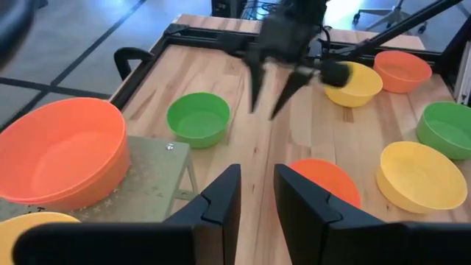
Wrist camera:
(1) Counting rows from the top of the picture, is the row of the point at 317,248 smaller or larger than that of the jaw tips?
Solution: The row number is larger for the point at 317,248.
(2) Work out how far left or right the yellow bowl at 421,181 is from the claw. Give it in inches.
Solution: Probably 12.1 in right.
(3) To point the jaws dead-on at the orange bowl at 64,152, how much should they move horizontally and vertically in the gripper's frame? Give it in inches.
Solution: Go 7.8 in left and 1.9 in down.
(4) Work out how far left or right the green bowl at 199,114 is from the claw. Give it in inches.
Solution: Probably 3.7 in left.
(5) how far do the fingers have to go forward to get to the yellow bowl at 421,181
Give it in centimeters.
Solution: 26.0 cm.
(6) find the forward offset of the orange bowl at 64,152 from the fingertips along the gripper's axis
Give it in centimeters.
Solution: About 13.7 cm.
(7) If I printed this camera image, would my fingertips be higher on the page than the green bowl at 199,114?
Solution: No.
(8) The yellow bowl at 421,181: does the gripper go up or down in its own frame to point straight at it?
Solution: It's down.
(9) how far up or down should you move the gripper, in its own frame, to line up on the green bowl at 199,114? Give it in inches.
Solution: It's 3.0 in down.
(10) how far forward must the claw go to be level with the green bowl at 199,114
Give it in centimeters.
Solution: 39.6 cm forward.
